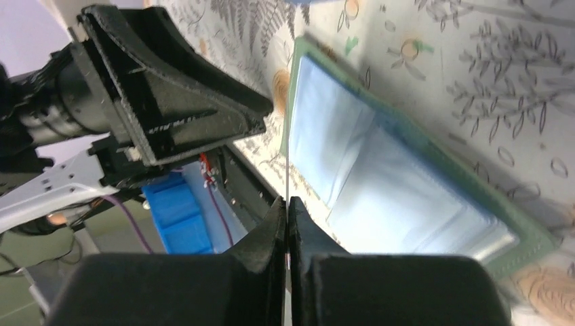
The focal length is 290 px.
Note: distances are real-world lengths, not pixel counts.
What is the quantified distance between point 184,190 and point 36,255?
399mm

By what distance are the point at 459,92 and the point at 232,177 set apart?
343mm

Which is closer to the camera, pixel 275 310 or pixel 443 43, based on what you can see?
pixel 275 310

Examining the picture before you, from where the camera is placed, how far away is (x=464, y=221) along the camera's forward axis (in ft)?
0.40

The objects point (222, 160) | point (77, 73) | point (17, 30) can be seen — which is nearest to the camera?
point (77, 73)

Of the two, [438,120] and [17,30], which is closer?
[438,120]

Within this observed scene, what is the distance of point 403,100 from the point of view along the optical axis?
0.450ft

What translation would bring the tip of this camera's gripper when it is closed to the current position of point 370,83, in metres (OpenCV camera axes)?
(0.042, -0.061, 0.001)

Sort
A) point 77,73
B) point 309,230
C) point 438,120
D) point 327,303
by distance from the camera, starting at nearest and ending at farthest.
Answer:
point 327,303, point 309,230, point 438,120, point 77,73

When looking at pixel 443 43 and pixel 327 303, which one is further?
pixel 443 43

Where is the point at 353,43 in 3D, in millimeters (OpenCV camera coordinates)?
(32, -63, 150)

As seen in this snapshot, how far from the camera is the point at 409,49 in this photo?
4.94 inches

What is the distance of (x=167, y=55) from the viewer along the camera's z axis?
226 mm

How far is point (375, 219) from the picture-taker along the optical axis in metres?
0.16

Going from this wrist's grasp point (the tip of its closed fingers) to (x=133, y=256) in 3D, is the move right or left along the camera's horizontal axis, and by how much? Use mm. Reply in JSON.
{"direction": "left", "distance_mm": 18}

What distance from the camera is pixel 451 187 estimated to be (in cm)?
12.1

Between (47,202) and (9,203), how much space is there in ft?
0.12

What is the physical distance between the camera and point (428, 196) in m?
0.13

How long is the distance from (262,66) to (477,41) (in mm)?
167

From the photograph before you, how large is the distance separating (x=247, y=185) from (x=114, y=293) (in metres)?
0.35

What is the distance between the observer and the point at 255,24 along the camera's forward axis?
0.23m

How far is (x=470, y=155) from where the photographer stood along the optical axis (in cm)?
11.9

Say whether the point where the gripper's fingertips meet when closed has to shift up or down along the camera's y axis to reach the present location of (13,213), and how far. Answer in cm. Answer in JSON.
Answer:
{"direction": "down", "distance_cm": 4.2}

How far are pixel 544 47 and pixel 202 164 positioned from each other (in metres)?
0.49

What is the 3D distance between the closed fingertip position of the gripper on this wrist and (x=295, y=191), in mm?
121

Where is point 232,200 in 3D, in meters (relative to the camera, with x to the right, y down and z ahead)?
(-0.086, 0.050, 0.441)

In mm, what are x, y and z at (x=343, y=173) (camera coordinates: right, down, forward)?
(33, 4, 183)
